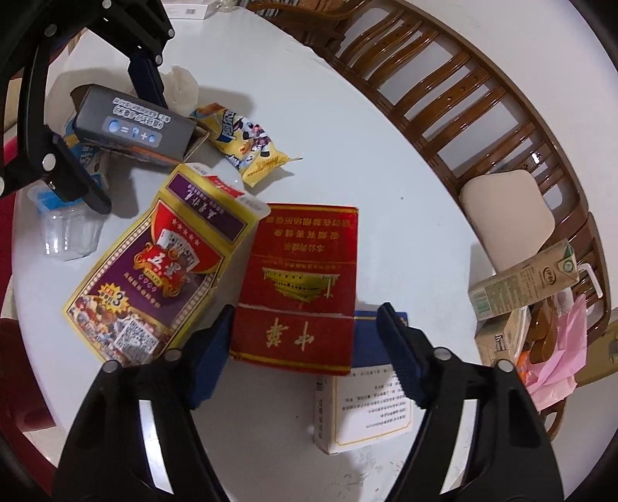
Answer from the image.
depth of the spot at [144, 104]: 8.1 centimeters
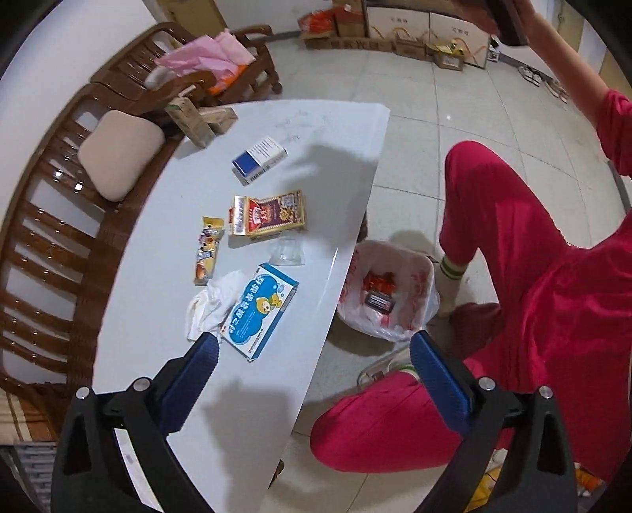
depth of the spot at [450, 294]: 64.1 centimeters
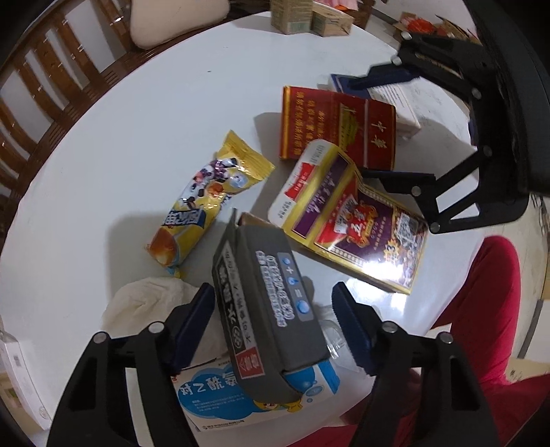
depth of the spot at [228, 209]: 15.1 centimeters
